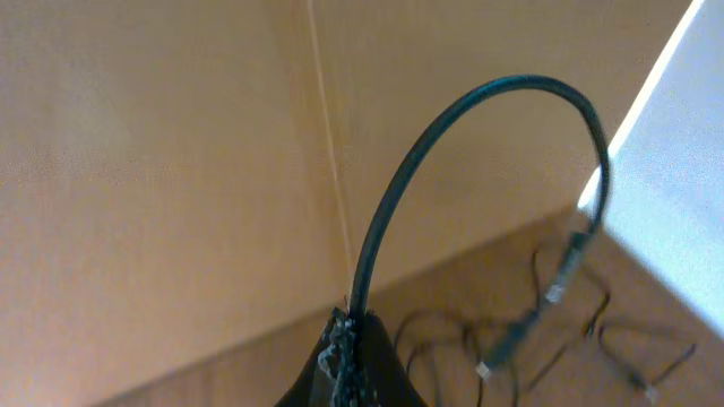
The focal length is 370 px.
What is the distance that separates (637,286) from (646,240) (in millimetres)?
71

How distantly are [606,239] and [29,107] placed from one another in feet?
2.32

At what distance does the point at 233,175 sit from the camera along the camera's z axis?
306 mm

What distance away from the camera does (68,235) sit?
282 mm

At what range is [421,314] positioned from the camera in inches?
20.68

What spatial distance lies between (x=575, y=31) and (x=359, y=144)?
23.9cm

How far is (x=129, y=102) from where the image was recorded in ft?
0.77

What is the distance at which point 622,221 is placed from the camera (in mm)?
568

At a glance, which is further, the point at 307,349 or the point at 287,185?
the point at 307,349

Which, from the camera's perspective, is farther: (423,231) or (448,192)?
(423,231)

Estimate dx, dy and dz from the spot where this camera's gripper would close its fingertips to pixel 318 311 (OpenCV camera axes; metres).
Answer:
(-0.063, 0.122, 0.438)

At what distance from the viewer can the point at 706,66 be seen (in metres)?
0.41

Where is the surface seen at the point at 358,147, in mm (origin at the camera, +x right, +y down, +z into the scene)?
(-4, -53, 341)

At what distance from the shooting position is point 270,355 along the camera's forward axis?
502mm

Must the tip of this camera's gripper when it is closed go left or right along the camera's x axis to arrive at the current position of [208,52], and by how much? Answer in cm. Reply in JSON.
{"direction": "left", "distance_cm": 9.8}

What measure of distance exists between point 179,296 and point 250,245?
0.10 metres

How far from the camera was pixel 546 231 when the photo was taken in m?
0.60

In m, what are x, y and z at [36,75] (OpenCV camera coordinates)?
(-0.184, -0.073, 0.205)

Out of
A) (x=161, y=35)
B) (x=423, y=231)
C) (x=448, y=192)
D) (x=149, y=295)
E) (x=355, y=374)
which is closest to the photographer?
(x=355, y=374)

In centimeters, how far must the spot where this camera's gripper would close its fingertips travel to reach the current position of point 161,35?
21.6

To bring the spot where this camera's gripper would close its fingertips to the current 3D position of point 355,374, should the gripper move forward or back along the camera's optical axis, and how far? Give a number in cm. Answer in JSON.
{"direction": "back", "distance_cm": 2.9}

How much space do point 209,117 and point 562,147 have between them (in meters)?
0.45

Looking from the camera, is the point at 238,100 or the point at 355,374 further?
the point at 238,100

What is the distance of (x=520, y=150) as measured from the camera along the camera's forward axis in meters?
0.46

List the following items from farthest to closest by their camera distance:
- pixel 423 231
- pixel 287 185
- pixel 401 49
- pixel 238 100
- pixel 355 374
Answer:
1. pixel 423 231
2. pixel 287 185
3. pixel 401 49
4. pixel 238 100
5. pixel 355 374

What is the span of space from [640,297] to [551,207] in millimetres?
178

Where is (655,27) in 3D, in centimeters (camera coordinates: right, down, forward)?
(31.8, -19.2, 39.5)
